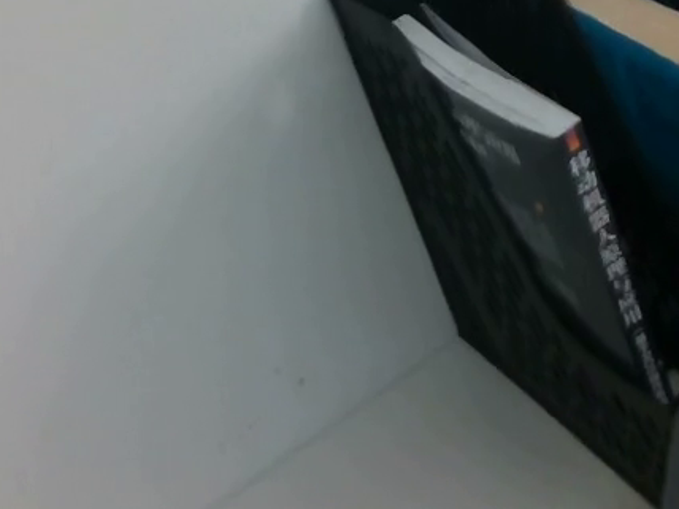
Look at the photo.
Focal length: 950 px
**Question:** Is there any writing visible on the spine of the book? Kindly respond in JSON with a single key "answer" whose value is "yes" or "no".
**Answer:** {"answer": "yes"}

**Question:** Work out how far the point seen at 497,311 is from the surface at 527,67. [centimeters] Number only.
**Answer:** 14.8

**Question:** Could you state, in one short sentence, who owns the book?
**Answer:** The photo does not reveal who owns the book.

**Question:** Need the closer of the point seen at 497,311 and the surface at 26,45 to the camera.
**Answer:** surface at 26,45

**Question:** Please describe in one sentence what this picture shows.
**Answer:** The picture is a slightly blurry, tilted view of a dark-covered book with Chinese characters on its spine, resting in a black holder beside plain whitish surfaces.

